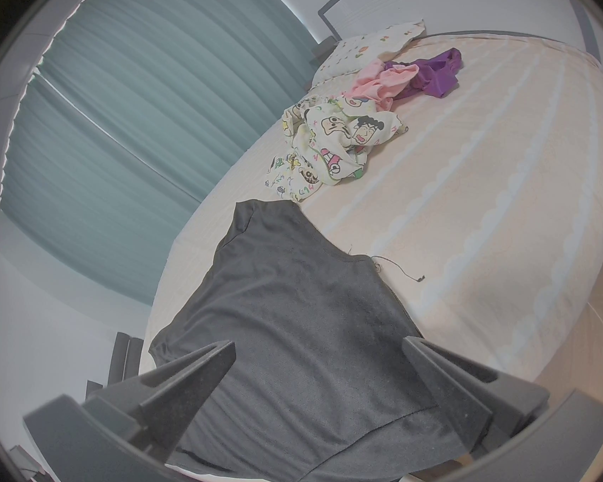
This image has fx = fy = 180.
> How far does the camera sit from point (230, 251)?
About 381 mm
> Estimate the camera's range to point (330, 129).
About 235 mm
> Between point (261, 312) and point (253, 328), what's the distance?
About 24 mm
